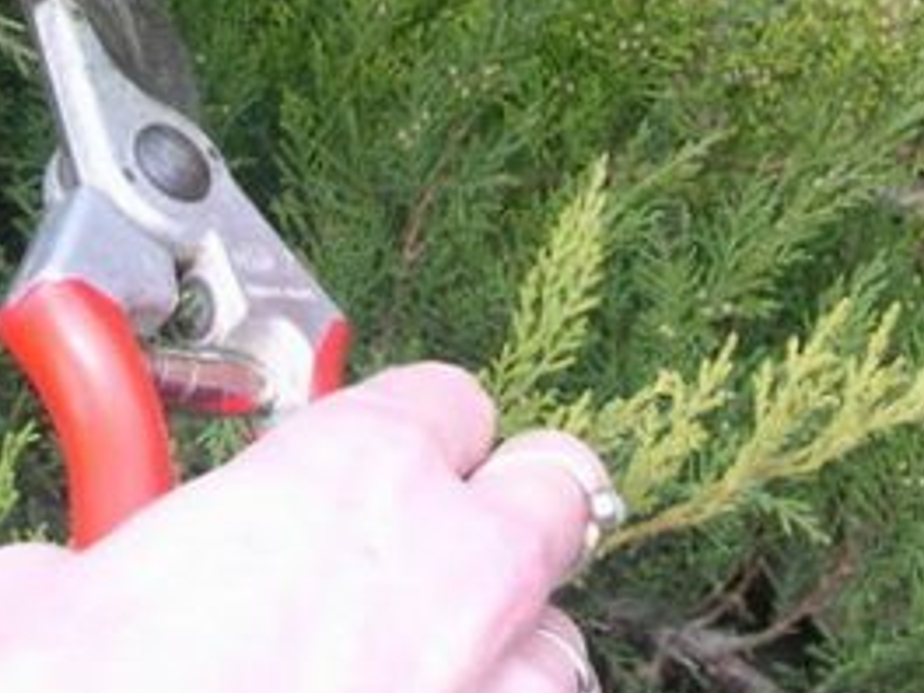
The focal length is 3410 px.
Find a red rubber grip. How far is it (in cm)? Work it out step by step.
Pixel: (92, 400)
Endpoints: (50, 281), (131, 516)
Size in the image = √((131 − 50)² + (516 − 281)²) = 249 px
True size ≈ 4.9 cm
Distance from the camera = focal length × true size ÷ size in the image = 3410 × 4.9 ÷ 249 = 67.1 cm
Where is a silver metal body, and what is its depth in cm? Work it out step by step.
Pixel: (166, 232)
Endpoints: (29, 5), (285, 407)
Size in the image = √((285 − 29)² + (407 − 5)²) = 477 px
True size ≈ 10.2 cm
Distance from the camera = focal length × true size ÷ size in the image = 3410 × 10.2 ÷ 477 = 72.9 cm
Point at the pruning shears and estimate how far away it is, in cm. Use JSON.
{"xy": [145, 246], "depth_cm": 71.5}
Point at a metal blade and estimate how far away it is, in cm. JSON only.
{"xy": [99, 5], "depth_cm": 75.0}
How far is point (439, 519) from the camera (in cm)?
64.4
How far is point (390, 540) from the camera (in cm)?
63.7
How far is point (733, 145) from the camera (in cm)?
94.2
